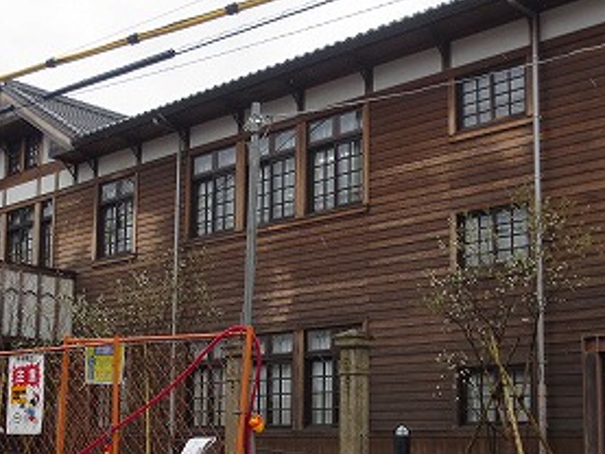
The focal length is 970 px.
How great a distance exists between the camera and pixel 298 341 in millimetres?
20376

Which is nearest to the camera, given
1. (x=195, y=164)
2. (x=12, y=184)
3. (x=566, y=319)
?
(x=566, y=319)

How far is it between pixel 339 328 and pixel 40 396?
10899 mm

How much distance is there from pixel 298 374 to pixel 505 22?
806 cm

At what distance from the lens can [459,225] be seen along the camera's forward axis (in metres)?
18.4

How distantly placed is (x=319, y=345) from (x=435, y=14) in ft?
22.9

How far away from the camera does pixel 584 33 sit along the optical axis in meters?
17.3

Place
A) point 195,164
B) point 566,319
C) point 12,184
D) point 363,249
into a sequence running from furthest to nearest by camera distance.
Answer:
point 12,184, point 195,164, point 363,249, point 566,319

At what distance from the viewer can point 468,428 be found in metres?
17.2

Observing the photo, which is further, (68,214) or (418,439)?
(68,214)

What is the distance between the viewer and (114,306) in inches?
918

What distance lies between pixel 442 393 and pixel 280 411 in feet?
14.1

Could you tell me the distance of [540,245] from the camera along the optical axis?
16244 millimetres

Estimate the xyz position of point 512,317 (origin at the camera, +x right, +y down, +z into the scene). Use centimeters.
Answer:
(372, 161, 1711)

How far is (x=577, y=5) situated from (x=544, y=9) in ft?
1.98

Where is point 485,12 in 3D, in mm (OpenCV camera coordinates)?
(3352, -3897, 18180)

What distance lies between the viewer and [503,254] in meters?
17.7

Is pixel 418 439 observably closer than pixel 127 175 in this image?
Yes

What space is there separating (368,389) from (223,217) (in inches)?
259

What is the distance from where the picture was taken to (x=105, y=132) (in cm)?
2487

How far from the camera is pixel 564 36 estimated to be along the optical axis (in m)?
17.6

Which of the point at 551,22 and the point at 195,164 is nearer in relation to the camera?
the point at 551,22

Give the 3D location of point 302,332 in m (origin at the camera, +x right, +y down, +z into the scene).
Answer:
(0.00, 2.25, 20.39)
